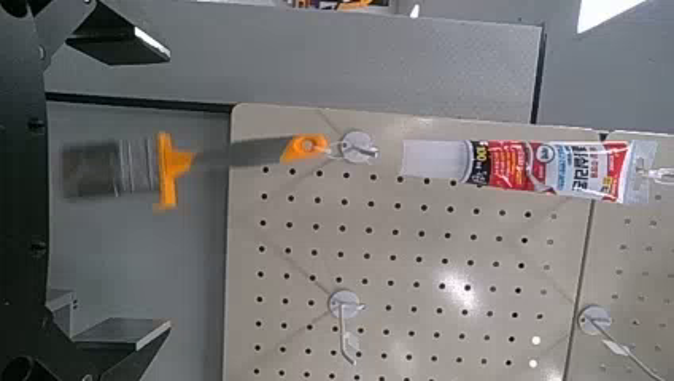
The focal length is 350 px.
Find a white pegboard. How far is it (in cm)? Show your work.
Position in the image: (455, 254)
Endpoints: (230, 241), (581, 257)
Apparent size = √((581 - 230)² + (257 - 241)²) = 351 px
Real size ≈ 38.7 cm
Depth = focal length × real size / apparent size = 350 × 38.7 / 351 = 38.6 cm
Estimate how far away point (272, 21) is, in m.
0.370
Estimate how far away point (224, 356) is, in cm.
39.0
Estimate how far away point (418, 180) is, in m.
0.367
